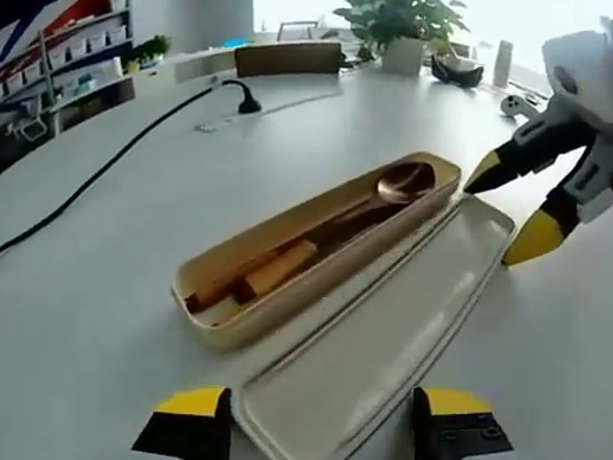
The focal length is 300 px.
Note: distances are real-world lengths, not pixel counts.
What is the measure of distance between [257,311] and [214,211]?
121 millimetres

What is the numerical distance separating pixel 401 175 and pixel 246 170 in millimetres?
152

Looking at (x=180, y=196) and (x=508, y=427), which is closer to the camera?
(x=508, y=427)

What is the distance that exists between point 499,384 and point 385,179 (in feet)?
0.554

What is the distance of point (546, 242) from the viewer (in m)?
0.148

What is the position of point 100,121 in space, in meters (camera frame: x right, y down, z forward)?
(-0.552, -0.298, 0.603)

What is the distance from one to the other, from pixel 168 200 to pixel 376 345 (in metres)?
0.220

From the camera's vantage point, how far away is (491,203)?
0.238 metres

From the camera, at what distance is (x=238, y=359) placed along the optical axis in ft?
0.442

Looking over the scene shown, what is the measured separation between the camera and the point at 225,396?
0.101 metres

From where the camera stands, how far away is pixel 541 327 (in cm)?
13.2

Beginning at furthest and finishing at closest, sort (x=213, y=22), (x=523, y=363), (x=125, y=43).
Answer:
(x=213, y=22), (x=125, y=43), (x=523, y=363)

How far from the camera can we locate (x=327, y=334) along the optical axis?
14.5 cm

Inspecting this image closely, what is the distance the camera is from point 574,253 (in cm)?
18.0

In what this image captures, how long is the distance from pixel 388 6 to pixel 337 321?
0.958m

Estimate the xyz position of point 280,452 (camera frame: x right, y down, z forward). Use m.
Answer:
(-0.014, 0.092, 0.097)

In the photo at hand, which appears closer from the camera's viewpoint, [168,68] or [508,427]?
[508,427]

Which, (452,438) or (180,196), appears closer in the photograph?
(452,438)

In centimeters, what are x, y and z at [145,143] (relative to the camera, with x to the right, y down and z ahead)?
(-25.1, -13.6, 39.3)

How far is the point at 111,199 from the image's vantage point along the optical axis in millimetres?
270

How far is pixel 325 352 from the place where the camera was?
13.6 cm

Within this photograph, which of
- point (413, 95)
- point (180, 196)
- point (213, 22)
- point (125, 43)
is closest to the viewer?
point (180, 196)

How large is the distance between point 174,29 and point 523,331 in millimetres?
5135
